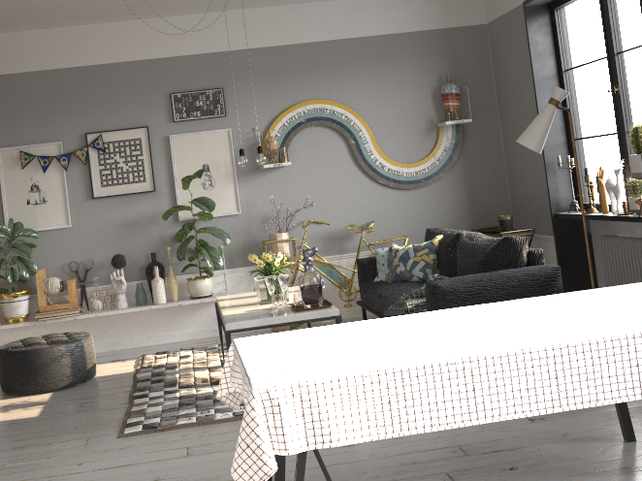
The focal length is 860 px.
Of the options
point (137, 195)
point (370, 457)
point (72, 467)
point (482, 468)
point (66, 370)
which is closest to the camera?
point (482, 468)

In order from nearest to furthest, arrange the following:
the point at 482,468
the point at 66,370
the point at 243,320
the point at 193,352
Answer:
the point at 482,468, the point at 243,320, the point at 66,370, the point at 193,352

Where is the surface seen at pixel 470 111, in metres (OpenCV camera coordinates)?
(1.44, -1.25, 8.29)

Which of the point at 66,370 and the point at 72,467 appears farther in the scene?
the point at 66,370

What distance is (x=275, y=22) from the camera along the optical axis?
7947 millimetres

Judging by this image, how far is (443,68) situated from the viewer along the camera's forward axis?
27.0ft

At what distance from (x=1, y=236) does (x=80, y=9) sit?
2.04 meters

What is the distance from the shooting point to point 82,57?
7674mm

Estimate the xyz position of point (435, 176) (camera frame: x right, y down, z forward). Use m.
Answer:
(1.09, -0.61, 8.23)

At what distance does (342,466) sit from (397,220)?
439 cm

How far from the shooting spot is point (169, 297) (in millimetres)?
7908

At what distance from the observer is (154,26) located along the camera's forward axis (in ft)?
25.5

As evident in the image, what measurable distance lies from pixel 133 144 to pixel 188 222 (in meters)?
0.91

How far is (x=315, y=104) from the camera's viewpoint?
801 centimetres

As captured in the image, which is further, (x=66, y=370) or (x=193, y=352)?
(x=193, y=352)

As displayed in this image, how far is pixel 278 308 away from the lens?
5.68 m

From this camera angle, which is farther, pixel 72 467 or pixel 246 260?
pixel 246 260

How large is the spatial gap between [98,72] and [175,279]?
2.04 metres

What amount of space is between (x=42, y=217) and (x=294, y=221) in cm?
232

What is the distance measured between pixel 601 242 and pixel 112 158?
4.29m

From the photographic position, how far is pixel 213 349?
7240 mm

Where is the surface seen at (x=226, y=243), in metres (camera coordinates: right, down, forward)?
(-0.84, 0.03, 7.62)

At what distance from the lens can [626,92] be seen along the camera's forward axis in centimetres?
649
